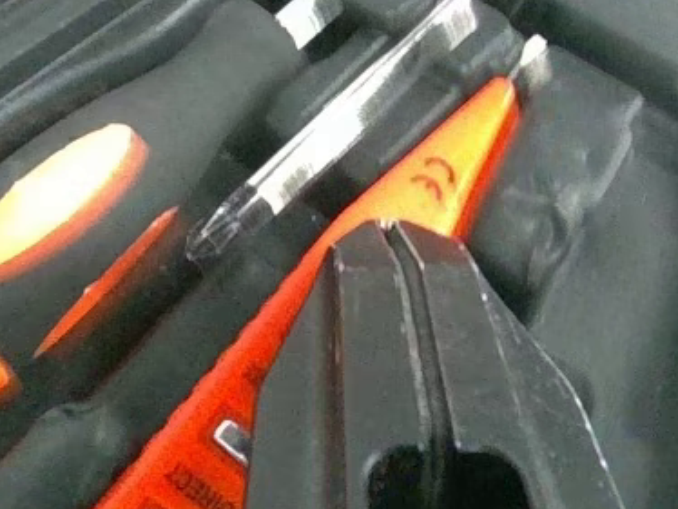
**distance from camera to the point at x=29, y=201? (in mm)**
92 mm

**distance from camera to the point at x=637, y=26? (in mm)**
134 mm

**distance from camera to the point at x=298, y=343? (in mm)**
71 mm

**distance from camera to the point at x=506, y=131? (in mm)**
121 mm

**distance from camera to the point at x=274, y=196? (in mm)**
111 mm

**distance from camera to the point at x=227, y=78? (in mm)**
113 mm

